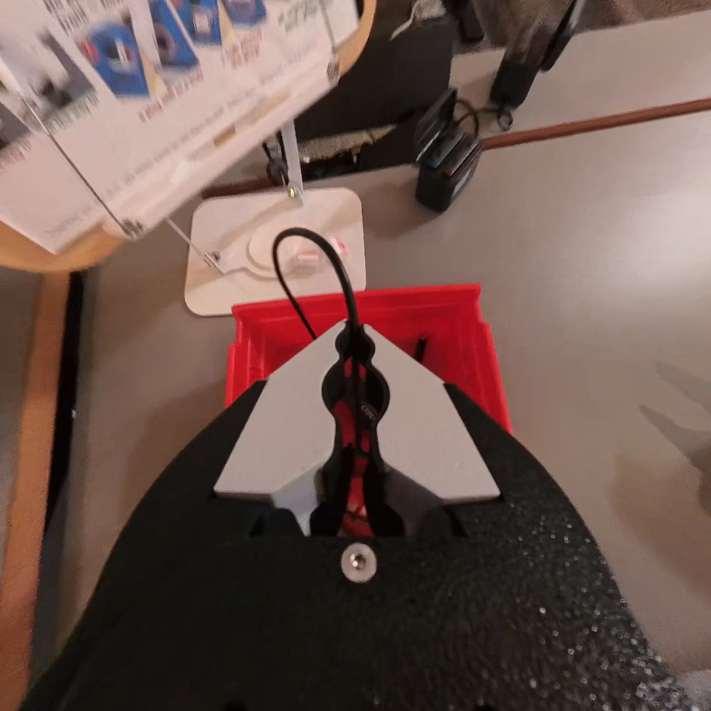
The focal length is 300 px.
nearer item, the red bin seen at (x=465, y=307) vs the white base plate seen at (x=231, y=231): red bin
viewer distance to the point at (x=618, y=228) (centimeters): 36.6
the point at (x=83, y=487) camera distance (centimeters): 32.7
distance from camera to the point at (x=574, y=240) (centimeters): 36.5
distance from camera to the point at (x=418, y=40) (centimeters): 38.3
